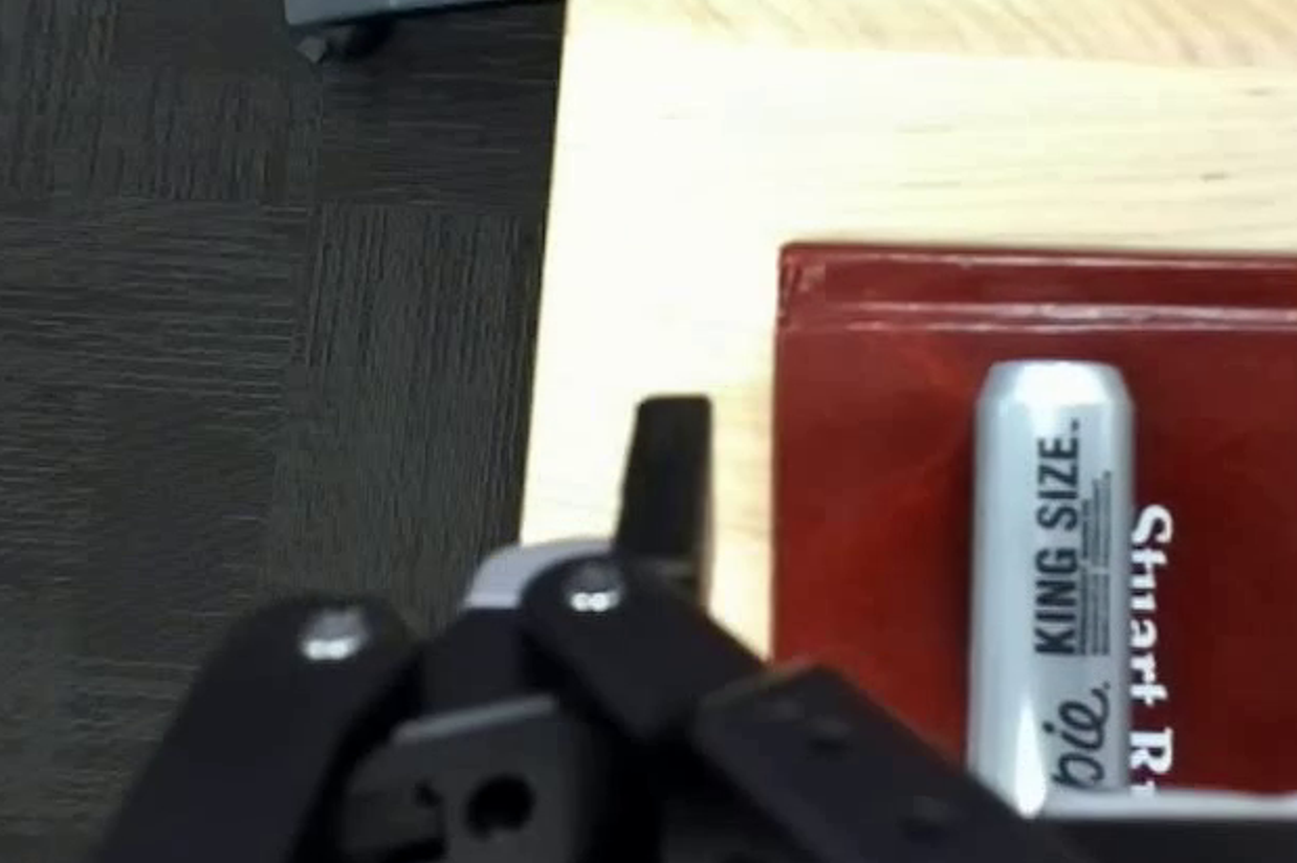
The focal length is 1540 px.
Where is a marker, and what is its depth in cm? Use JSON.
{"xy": [1054, 577], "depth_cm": 20.0}
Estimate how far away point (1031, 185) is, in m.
0.260
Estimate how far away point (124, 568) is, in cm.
110.9
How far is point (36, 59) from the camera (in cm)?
116.2
